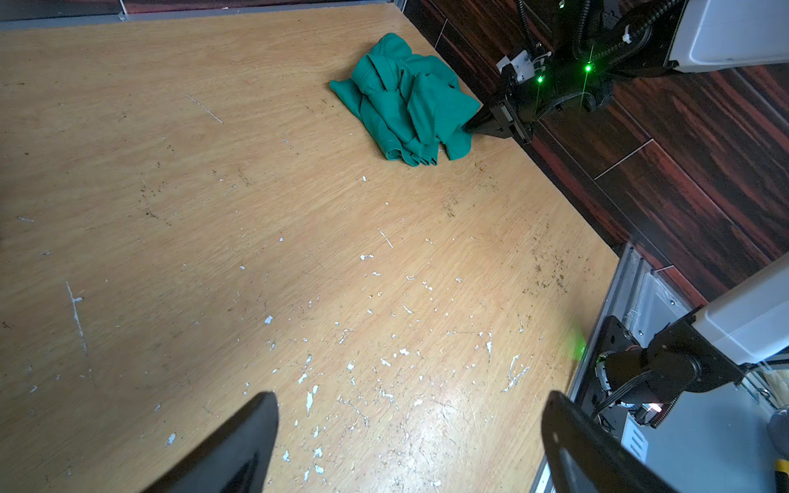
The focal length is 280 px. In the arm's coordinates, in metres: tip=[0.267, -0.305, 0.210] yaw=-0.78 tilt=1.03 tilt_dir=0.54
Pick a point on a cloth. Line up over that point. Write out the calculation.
Cloth: at (401, 93)
Spot straight below the gripper: (314, 413)
Error right in the picture ≈ 0.067 m
Error up in the picture ≈ 0.402 m
Picture right, in the arm's axes = (cos(yaw), sin(yaw)) = (cos(-0.78), sin(-0.78)) = (0.711, -0.703)
Picture up, in the arm's axes = (-sin(yaw), cos(yaw)) = (0.703, 0.711)
Move = error right * picture right + error up * picture up = 0.067 * (0.711, -0.703) + 0.402 * (0.703, 0.711) = (0.330, 0.239) m
New position = tip + move = (0.267, -0.305) + (0.330, 0.239) = (0.597, -0.066) m
Length of the move = sqrt(0.330^2 + 0.239^2) = 0.407 m
Lined up to begin with (within 0.02 m)? 0.407 >= 0.02, so no
